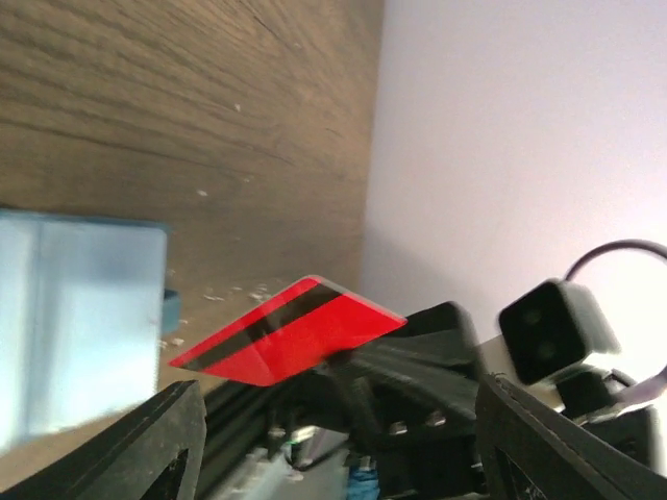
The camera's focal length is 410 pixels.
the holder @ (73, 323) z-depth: 0.19 metres
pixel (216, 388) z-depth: 0.34 metres
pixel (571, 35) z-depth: 0.66 metres
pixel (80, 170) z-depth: 0.20 metres
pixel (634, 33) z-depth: 0.64 metres
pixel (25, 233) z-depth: 0.16 metres
